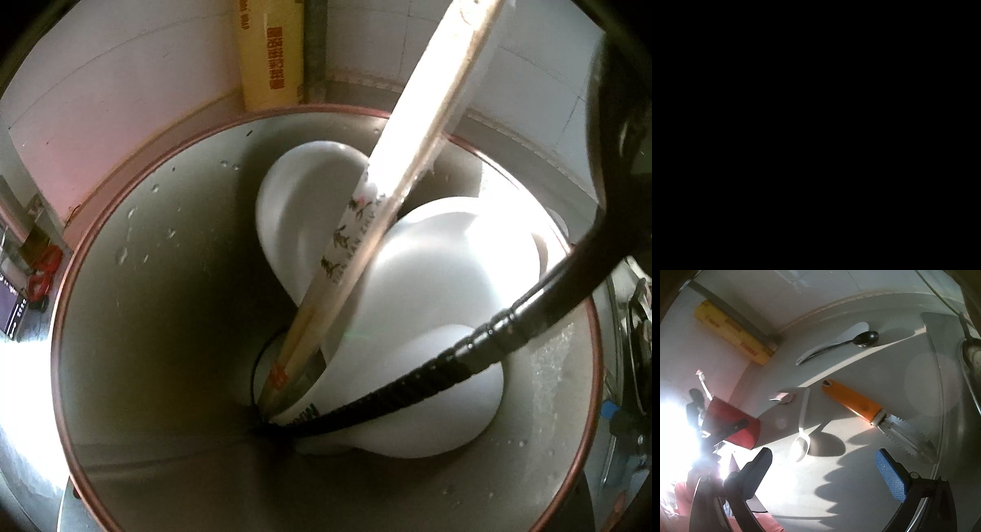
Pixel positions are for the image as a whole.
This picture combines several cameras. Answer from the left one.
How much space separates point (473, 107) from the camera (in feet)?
0.894

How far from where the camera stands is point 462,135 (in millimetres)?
320
